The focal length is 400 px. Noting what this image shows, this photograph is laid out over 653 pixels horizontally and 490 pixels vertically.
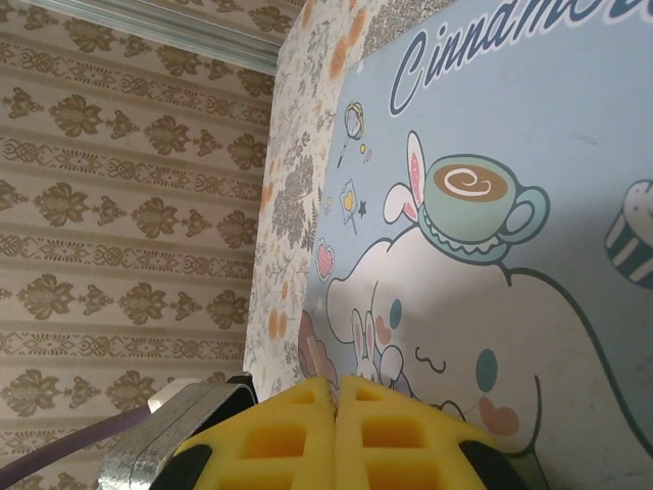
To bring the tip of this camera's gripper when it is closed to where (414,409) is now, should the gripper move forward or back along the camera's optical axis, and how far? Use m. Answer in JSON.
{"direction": "back", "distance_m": 0.020}

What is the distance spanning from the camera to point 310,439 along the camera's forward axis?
66mm

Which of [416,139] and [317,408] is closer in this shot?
[317,408]

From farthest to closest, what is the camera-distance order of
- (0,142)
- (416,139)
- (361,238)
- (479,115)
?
1. (0,142)
2. (361,238)
3. (416,139)
4. (479,115)

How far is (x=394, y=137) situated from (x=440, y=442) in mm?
84

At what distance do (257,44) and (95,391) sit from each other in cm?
63.7

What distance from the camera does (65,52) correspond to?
618 millimetres

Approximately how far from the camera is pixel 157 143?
665mm

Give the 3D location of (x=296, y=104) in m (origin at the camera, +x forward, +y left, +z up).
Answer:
(0.512, 0.043, 0.180)

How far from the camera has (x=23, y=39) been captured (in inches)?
23.56

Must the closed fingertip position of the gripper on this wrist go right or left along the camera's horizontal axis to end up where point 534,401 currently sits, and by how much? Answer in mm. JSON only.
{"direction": "right", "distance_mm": 32}

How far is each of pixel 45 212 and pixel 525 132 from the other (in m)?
0.706

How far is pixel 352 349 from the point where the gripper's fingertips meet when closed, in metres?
0.035

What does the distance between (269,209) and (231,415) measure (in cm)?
47.1

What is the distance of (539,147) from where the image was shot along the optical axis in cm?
7.0

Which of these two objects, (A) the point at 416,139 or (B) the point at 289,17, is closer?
(A) the point at 416,139

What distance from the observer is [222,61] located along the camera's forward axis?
0.712 meters

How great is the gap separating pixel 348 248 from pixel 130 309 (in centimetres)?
60.7

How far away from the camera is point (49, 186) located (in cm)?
60.3

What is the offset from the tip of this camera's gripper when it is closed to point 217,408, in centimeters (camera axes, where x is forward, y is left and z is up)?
(2.3, 3.4, -1.3)

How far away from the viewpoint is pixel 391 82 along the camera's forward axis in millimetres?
124

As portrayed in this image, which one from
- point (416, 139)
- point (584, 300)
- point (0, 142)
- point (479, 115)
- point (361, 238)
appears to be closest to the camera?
point (584, 300)

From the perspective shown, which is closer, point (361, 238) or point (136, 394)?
point (361, 238)

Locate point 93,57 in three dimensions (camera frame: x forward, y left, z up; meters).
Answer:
(0.633, 0.380, 0.300)

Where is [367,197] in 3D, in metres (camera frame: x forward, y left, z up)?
(0.128, -0.012, 0.015)

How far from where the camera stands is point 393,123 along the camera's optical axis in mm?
119

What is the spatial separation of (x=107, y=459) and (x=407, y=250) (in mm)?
96
